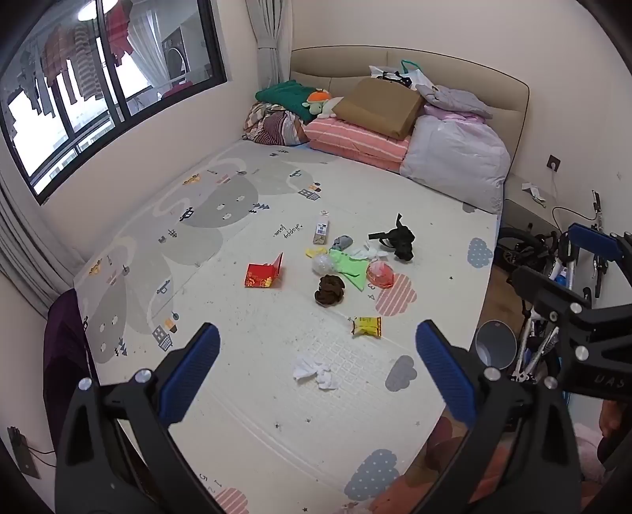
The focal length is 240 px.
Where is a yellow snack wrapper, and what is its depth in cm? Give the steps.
Position in the image: (367, 326)
Opposite edges: (352, 327), (381, 327)
Size in pixels = 381 - 352 = 29 px
Real size: about 7.7 cm
Distance from the camera = focal length * real size / size in pixels = 240 * 7.7 / 29 = 63.7 cm
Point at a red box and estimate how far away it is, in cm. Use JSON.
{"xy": [265, 273], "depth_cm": 76.8}
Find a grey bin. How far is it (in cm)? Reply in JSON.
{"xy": [496, 344], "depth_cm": 83.5}
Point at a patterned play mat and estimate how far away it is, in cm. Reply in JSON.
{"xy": [245, 415], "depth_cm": 49.9}
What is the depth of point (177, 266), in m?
0.837
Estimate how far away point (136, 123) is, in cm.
99.7
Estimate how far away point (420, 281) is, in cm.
71.4
